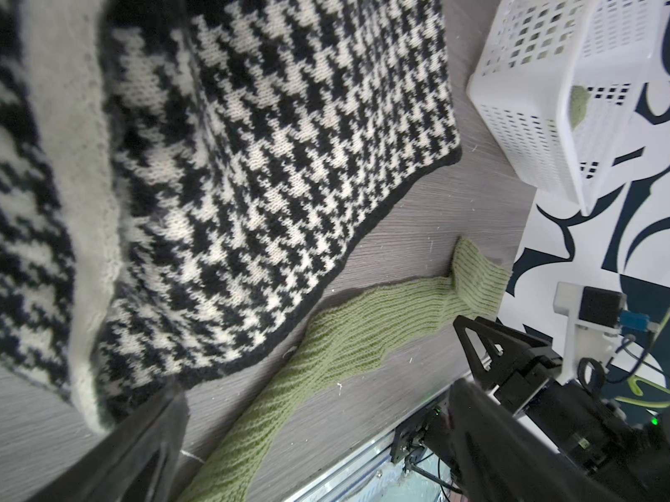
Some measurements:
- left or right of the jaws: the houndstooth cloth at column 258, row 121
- Going by the photo, left.
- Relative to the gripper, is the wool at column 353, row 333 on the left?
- no
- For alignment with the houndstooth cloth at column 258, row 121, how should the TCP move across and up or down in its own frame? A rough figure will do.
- Move the gripper 0.03 m to the left and 0.07 m up.
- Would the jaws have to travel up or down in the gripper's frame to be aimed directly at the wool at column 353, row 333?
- For pointing at the wool at column 353, row 333, the required vertical shift in the tool frame is down.
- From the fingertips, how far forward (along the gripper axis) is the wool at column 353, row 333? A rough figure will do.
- About 0.16 m, forward only.
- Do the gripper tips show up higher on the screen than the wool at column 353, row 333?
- No.
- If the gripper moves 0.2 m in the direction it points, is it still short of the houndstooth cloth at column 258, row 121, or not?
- no
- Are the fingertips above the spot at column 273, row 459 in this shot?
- Yes.
